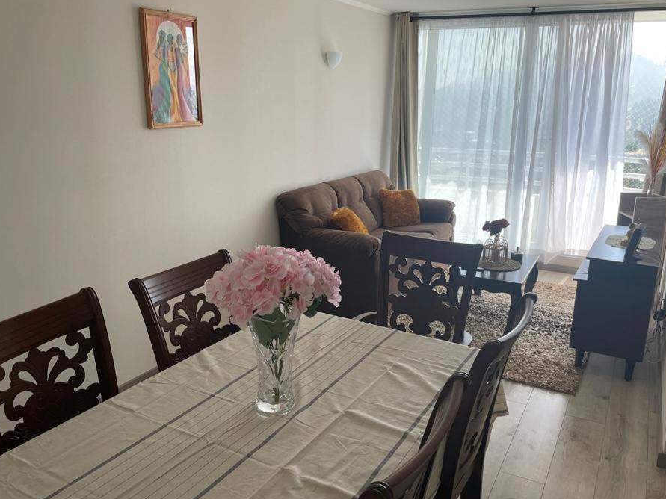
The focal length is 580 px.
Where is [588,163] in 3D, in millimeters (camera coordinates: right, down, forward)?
(2426, -818, 5490)

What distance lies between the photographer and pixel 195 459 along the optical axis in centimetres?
135

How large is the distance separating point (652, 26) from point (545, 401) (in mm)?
4018

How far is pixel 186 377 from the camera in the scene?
1.75 m

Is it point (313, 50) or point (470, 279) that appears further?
point (313, 50)

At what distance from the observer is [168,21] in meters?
3.27

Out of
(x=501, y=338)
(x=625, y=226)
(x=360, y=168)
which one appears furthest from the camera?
(x=360, y=168)

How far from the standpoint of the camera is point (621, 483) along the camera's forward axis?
8.11 feet

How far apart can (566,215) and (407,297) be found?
3.85m

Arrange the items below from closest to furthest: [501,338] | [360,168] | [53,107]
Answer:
[501,338]
[53,107]
[360,168]

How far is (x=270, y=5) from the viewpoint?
13.7 ft

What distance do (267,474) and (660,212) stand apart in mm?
3349

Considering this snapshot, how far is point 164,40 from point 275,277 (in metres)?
2.36

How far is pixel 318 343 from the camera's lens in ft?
6.64

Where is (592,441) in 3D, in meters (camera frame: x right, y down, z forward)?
(1.27, 0.94, 2.80)

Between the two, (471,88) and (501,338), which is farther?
(471,88)

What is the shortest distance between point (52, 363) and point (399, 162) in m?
4.26

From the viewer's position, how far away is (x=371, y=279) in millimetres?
4069

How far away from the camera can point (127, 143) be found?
312 centimetres

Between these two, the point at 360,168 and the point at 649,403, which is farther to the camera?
the point at 360,168

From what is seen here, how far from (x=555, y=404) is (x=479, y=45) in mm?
3878

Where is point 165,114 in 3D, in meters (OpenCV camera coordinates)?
(-0.94, -0.76, 3.32)

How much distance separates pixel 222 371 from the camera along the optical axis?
1794mm
